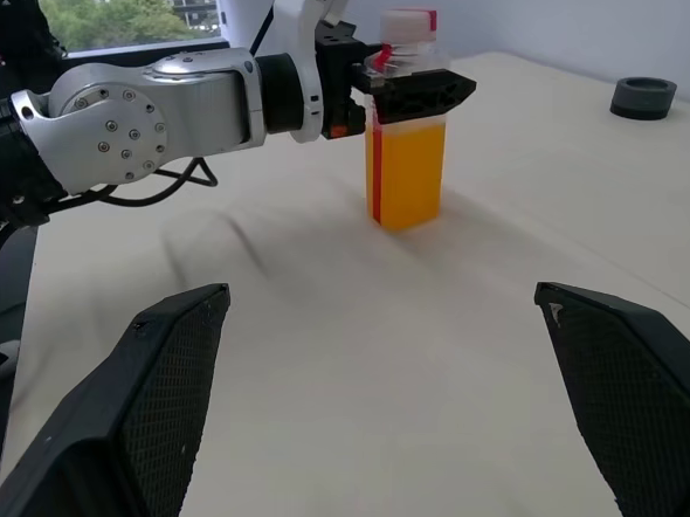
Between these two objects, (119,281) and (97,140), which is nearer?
(97,140)

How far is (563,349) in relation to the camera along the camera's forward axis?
0.310 ft

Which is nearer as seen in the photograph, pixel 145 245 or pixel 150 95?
pixel 150 95

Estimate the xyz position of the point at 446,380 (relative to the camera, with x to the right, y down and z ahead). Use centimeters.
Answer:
(5.4, 6.5, 24.8)

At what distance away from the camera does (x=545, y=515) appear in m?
0.185

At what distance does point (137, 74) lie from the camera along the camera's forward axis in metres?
0.253

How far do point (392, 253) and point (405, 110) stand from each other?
10.5 centimetres

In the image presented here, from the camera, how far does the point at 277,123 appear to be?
296 mm

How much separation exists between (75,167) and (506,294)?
0.269 m

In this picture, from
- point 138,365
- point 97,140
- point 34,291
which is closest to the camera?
point 138,365

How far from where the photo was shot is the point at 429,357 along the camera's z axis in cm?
26.2

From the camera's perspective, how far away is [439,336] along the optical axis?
27.5 centimetres

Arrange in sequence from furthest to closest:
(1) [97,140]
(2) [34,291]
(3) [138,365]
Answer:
(2) [34,291] > (1) [97,140] > (3) [138,365]

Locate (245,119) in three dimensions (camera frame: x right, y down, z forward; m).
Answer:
(-0.062, -0.085, 0.283)

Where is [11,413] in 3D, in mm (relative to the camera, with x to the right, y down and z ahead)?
(-184, 85, 249)

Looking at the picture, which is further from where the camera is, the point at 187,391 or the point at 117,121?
the point at 117,121

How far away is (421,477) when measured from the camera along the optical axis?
0.671 feet

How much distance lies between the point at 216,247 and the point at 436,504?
248 millimetres

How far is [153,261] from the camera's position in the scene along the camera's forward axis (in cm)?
35.4

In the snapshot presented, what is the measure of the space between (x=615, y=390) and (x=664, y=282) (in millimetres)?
287

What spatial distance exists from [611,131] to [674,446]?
561mm

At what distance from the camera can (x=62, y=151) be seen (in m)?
0.238

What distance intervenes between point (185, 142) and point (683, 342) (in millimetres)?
261
